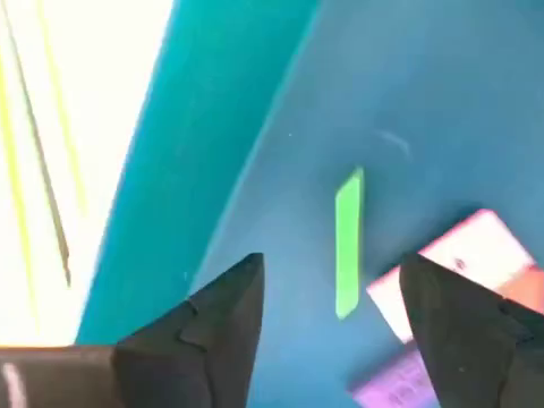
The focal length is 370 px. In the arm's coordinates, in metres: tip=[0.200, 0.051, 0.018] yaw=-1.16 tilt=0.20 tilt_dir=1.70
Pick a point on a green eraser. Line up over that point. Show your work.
Green eraser: at (349, 243)
Going straight down, the gripper lands at: (339, 252)
Gap right in the image ~ 0.003 m
Gap up in the image ~ 0.004 m
Image right, in the arm's axes = (cos(yaw), sin(yaw)) = (cos(-1.16), sin(-1.16)) = (0.399, -0.917)
Image up, in the arm's axes = (-sin(yaw), cos(yaw)) = (0.917, 0.399)
Move = gap right * image right + gap up * image up = 0.003 * (0.399, -0.917) + 0.004 * (0.917, 0.399) = (0.005, -0.001) m
Goal = tip + move = (0.200, 0.051) + (0.005, -0.001) = (0.205, 0.050) m
Length of the move = sqrt(0.005**2 + (-0.001)**2) = 0.005 m
Already lined up (within 0.02 m)? 0.005 < 0.02, so yes
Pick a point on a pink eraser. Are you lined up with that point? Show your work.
Pink eraser: at (466, 263)
Going straight down, the gripper lands at: (339, 252)
Gap right in the image ~ 0.041 m
Gap up in the image ~ -0.001 m
Image right, in the arm's axes = (cos(yaw), sin(yaw)) = (cos(-1.16), sin(-1.16)) = (0.399, -0.917)
Image up, in the arm's axes = (-sin(yaw), cos(yaw)) = (0.917, 0.399)
Move = gap right * image right + gap up * image up = 0.041 * (0.399, -0.917) + (-0.001) * (0.917, 0.399) = (0.015, -0.038) m
Goal = tip + move = (0.200, 0.051) + (0.015, -0.038) = (0.215, 0.013) m
Length of the move = sqrt(0.015**2 + (-0.038)**2) = 0.041 m
Lined up (within 0.02 m)? 0.041 >= 0.02, so no
